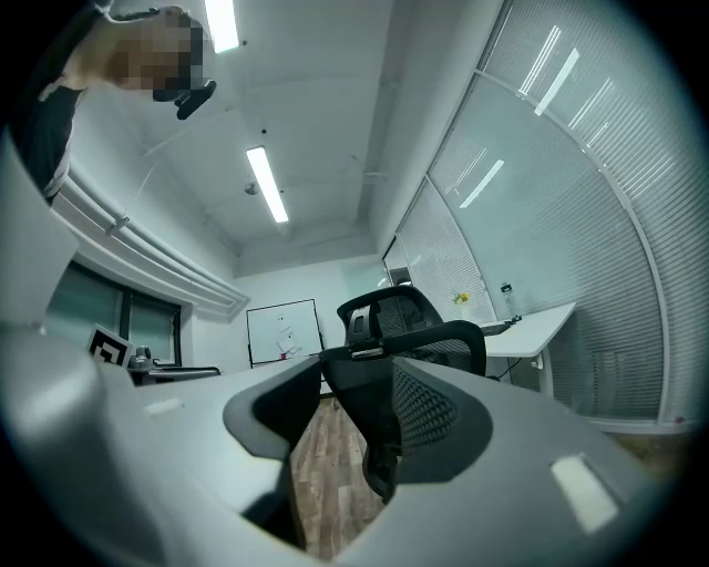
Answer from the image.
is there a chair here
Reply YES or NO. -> YES.
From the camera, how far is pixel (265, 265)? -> About 3.24 metres.
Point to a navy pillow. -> Can't see any navy pillow.
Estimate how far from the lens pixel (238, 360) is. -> About 2.54 metres.
